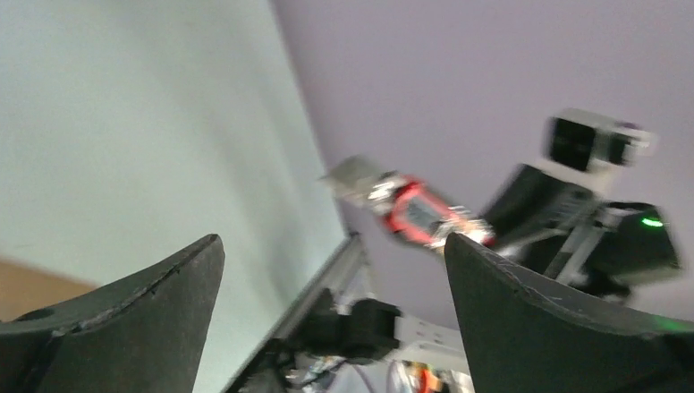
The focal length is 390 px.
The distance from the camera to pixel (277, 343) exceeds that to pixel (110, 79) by 0.158 m.
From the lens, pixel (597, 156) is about 0.297 m away.
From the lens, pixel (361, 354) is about 0.542 m away.
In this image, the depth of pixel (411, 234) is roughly 0.195 m.
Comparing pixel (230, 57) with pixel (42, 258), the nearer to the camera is pixel (42, 258).
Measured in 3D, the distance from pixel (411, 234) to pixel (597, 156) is 0.197 m.
